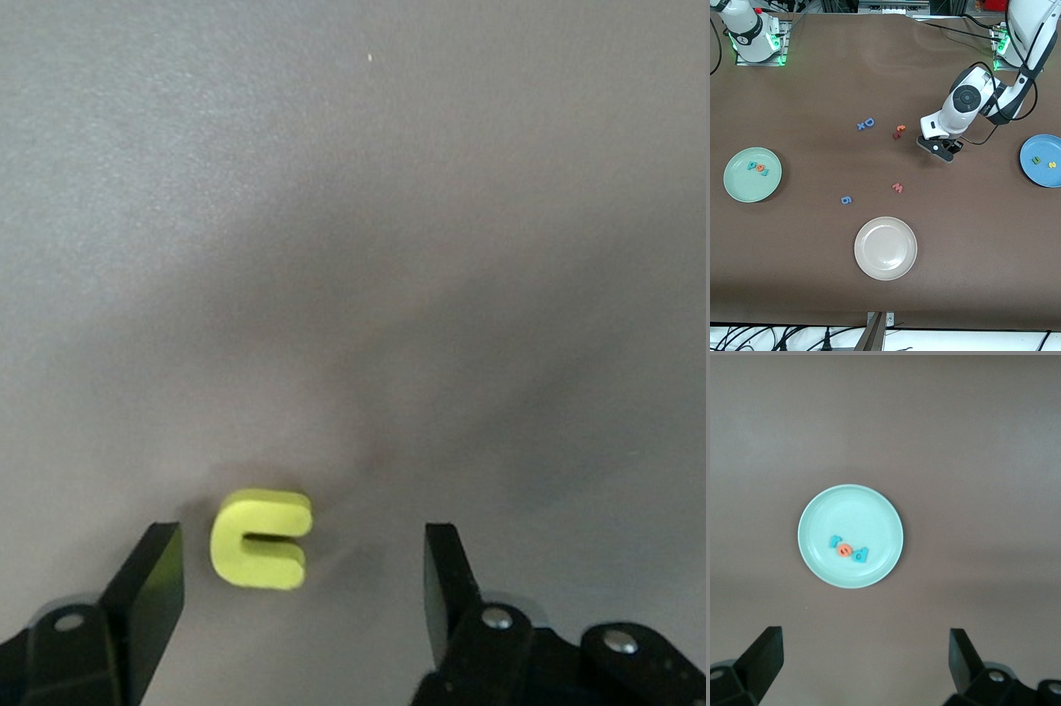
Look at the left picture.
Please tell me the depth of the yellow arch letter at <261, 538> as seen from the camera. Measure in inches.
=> roughly 6.7 inches
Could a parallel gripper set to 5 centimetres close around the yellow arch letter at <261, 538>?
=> yes
